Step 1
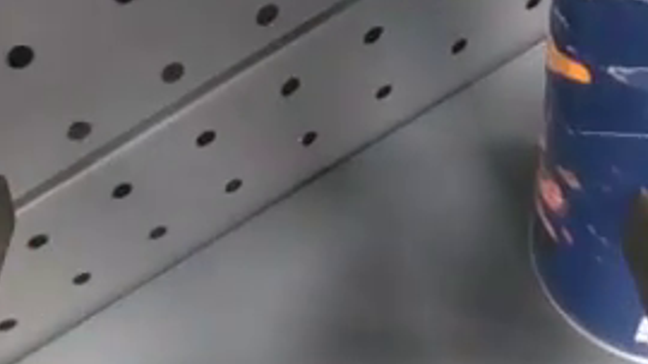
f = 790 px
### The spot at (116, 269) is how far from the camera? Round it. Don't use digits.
twenty-two centimetres

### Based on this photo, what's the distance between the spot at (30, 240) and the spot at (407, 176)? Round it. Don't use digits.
eleven centimetres

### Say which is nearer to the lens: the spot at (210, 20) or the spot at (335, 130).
the spot at (210, 20)

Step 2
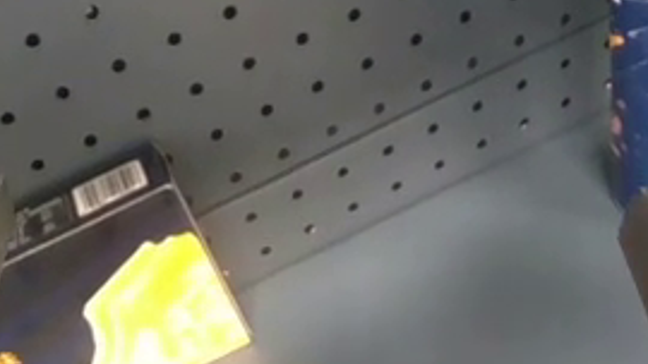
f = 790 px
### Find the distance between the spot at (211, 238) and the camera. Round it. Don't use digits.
thirty-nine centimetres

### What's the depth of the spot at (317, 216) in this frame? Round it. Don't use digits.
forty centimetres

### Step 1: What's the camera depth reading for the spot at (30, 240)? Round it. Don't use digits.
twenty centimetres

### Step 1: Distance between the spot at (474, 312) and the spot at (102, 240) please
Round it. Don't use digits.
ten centimetres

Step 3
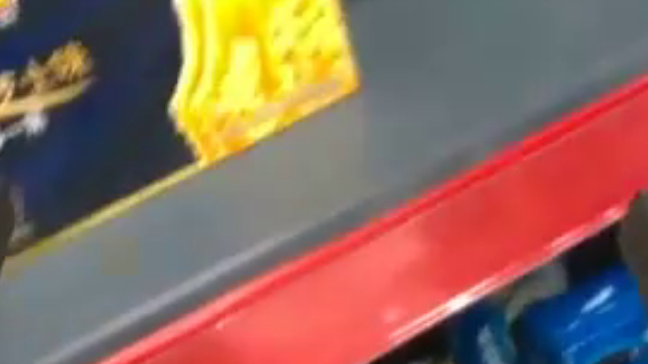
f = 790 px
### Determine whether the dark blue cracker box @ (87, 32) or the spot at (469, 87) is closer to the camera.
the dark blue cracker box @ (87, 32)

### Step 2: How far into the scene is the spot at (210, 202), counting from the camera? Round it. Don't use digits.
thirty-seven centimetres

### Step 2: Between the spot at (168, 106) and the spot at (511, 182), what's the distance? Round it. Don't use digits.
nineteen centimetres

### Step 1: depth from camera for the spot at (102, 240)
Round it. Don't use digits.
twenty-one centimetres

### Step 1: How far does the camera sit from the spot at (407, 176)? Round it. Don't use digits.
twenty-three centimetres

